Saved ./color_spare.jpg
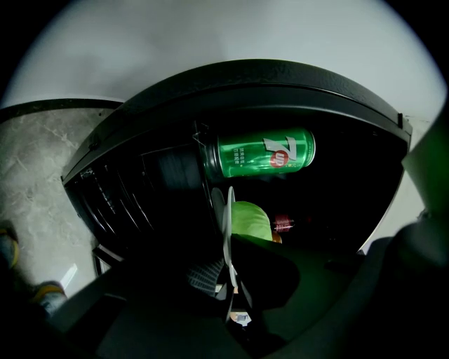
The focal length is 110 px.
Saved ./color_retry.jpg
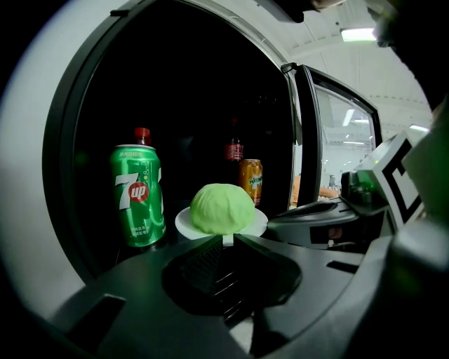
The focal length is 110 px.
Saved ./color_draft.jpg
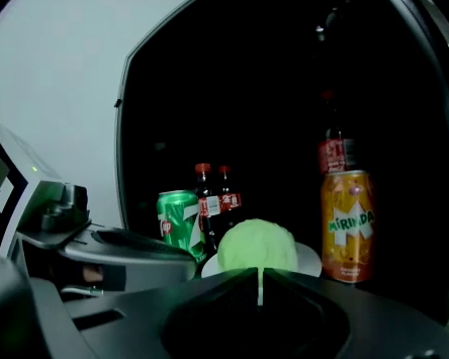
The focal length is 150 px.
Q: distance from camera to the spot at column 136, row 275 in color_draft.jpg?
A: approx. 0.092 m
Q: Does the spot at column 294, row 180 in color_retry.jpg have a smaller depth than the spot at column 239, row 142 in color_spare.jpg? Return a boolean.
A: false
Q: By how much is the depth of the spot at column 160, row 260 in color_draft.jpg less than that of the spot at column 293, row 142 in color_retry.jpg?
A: 0.107 m
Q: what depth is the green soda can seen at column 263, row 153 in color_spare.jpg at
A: approx. 0.099 m
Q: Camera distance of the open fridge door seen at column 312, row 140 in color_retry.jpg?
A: approx. 0.181 m
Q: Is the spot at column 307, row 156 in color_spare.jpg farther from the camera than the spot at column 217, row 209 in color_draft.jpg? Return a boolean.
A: false
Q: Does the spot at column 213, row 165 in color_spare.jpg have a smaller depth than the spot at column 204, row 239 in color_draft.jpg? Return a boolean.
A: true
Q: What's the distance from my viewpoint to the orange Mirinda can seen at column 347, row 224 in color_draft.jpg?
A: approx. 0.101 m
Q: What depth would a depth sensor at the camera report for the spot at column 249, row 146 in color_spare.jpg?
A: approx. 0.099 m
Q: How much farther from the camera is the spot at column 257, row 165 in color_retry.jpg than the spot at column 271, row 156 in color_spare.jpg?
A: 0.129 m
